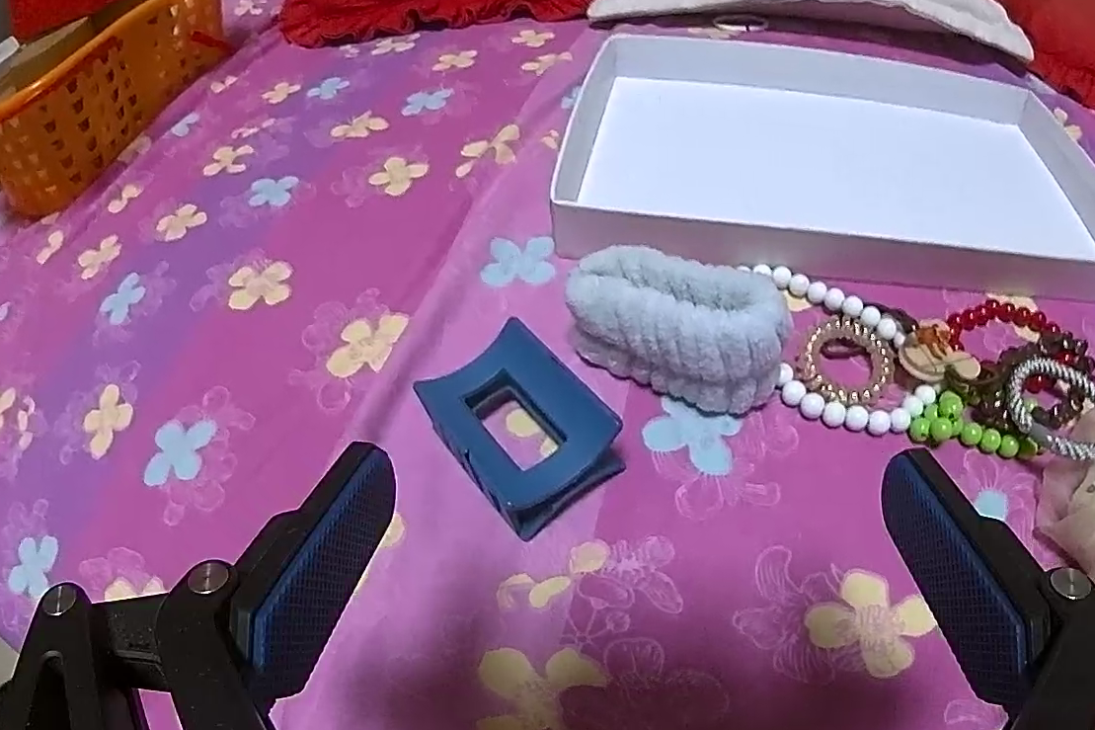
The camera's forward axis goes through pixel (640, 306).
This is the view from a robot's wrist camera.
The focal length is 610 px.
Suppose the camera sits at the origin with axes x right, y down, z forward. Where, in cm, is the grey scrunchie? (1.5, 1.6, 20.5)
